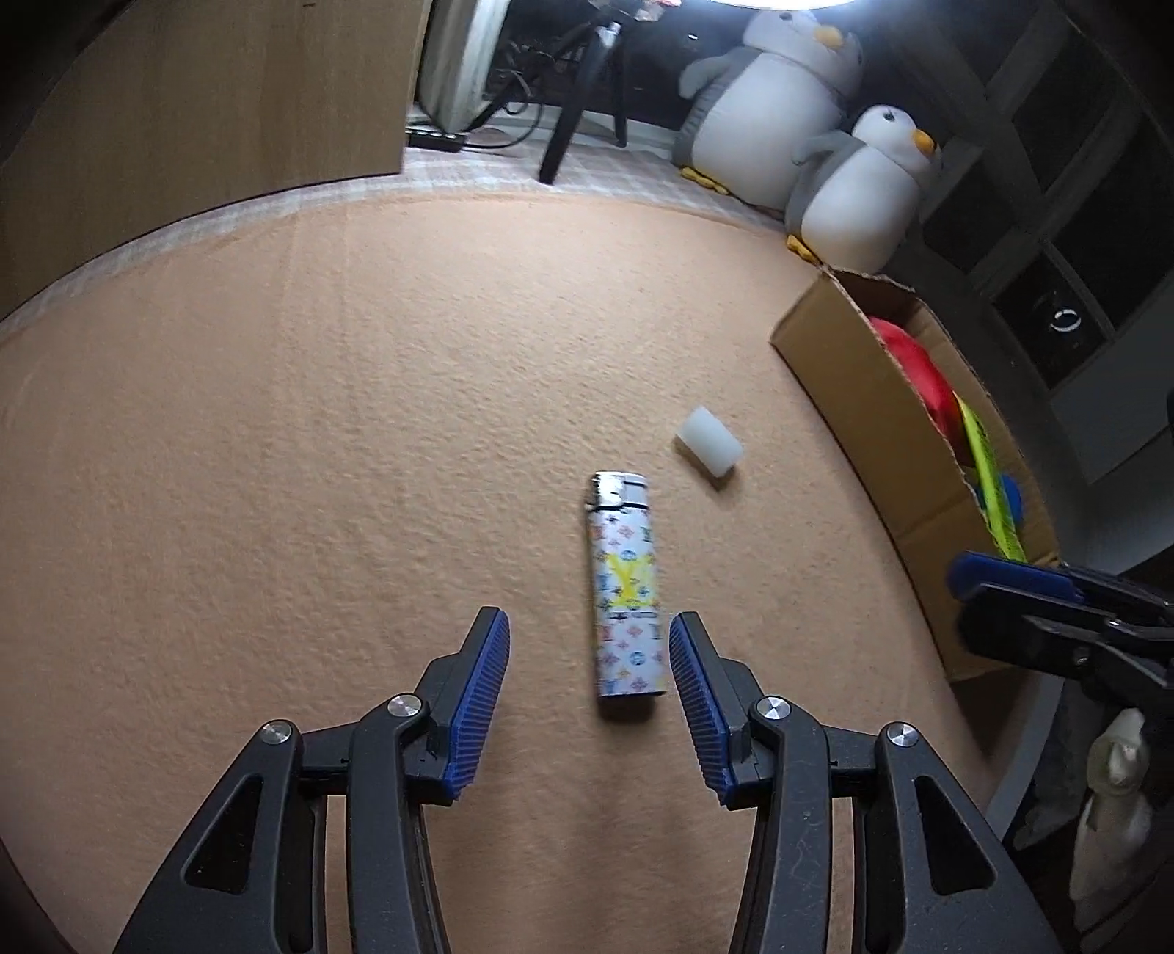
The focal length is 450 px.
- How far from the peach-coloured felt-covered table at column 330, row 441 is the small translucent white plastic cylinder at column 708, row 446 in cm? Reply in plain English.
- approx 15.9 cm
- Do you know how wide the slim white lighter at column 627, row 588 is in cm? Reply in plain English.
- 2.2 cm
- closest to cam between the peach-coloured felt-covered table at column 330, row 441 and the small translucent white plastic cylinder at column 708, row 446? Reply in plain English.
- Closer: the peach-coloured felt-covered table
